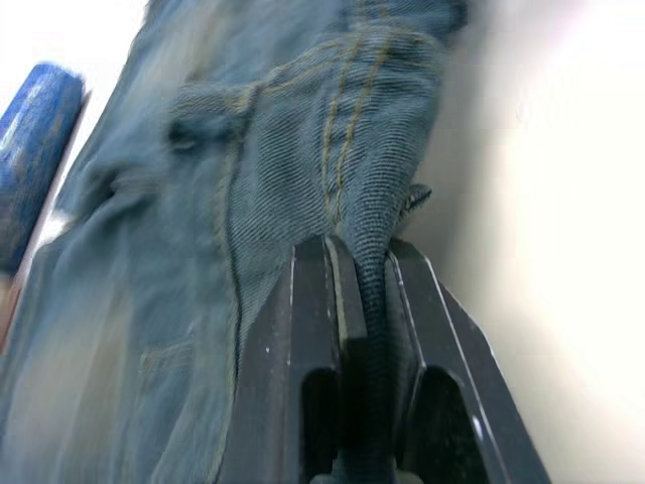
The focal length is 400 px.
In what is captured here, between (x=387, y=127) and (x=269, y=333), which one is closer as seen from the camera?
(x=269, y=333)

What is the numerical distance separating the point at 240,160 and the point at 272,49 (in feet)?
0.149

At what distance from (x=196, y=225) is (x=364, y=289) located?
0.082 meters

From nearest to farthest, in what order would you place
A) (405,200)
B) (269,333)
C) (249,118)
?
(269,333) < (405,200) < (249,118)

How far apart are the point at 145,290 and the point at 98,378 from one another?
5.2 centimetres

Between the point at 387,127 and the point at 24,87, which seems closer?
the point at 387,127

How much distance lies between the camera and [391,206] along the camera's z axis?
0.083m

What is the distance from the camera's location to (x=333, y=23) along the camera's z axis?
12.3 centimetres

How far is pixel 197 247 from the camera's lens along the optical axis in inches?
5.31

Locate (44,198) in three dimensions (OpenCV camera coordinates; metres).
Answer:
(-0.272, -0.043, 0.388)

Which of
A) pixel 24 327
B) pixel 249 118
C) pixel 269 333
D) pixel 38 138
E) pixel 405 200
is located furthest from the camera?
pixel 38 138

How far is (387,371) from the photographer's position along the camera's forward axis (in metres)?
0.065

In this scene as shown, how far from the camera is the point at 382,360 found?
6.5 cm

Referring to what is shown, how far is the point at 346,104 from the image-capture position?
0.101 metres

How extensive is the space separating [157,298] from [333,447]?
12.5 centimetres

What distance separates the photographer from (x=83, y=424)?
183 mm

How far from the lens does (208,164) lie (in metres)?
0.136

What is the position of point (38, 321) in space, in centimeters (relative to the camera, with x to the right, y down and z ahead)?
(-19.4, 5.5, 27.1)

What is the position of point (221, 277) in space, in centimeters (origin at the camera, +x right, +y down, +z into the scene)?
(-3.1, 1.1, 12.3)

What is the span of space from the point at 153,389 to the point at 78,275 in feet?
0.470

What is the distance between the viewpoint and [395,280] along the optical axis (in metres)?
0.068

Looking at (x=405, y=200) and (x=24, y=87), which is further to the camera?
(x=24, y=87)

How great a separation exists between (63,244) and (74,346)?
0.086m
